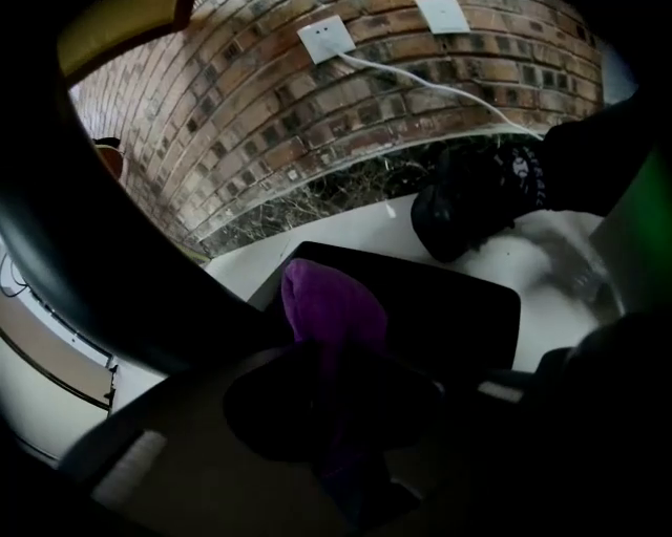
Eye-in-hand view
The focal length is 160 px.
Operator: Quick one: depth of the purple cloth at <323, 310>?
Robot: 4.0 in.
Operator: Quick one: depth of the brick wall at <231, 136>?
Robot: 12.1 in.
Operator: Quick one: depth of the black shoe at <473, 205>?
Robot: 5.5 in.
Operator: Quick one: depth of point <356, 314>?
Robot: 4.3 in.
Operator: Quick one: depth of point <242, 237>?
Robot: 22.8 in.
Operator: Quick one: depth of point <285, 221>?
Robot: 19.4 in.
